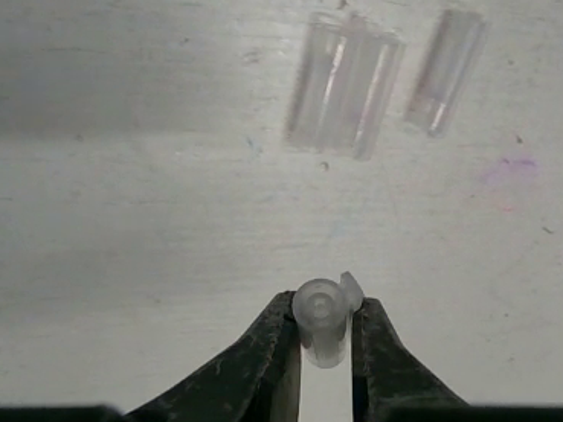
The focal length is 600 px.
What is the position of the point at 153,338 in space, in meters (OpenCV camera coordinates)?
(-0.049, 0.050, 0.236)

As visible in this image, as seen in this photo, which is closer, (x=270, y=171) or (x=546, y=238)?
(x=270, y=171)

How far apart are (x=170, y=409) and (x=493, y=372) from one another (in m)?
0.274

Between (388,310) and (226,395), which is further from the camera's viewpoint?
(388,310)

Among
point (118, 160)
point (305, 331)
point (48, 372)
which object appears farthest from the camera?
point (48, 372)

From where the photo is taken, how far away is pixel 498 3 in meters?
0.196

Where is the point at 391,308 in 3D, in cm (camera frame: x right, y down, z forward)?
(4.9, 4.4, 26.3)

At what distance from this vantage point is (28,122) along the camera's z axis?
7.10 inches

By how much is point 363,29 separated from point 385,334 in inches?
4.41

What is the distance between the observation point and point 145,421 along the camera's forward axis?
2.92 inches

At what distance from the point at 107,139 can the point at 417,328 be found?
16.4 cm

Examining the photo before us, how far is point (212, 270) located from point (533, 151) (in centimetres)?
13.6

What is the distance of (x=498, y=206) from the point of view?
9.72 inches

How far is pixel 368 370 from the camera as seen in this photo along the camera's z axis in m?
0.094

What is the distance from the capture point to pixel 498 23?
200mm

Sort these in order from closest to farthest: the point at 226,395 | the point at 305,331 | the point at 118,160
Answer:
the point at 226,395 < the point at 305,331 < the point at 118,160

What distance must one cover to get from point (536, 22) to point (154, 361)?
0.192 m

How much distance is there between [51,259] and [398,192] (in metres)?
0.125

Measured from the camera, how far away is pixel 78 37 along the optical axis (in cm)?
17.1

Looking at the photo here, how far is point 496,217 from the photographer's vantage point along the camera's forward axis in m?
0.250

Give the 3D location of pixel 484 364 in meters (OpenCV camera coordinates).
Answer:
(0.109, 0.083, 0.307)

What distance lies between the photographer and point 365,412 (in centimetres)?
7.5

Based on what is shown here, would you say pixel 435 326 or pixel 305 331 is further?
pixel 435 326
